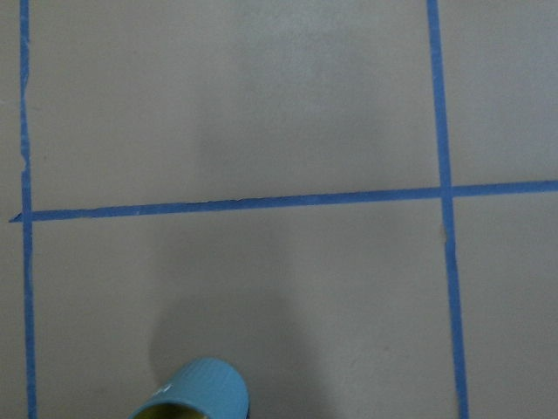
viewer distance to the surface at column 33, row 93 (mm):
400
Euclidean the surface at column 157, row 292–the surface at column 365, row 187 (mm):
219
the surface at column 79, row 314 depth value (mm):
389
